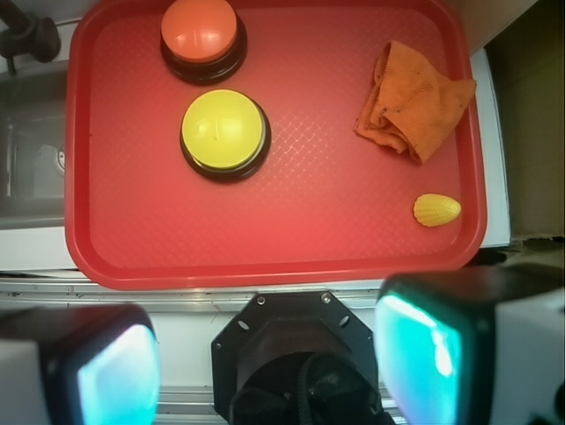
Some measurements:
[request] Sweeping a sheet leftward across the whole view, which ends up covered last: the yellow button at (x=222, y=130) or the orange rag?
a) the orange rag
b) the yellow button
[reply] b)
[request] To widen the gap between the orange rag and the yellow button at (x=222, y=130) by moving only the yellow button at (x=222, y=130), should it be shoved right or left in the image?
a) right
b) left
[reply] b)
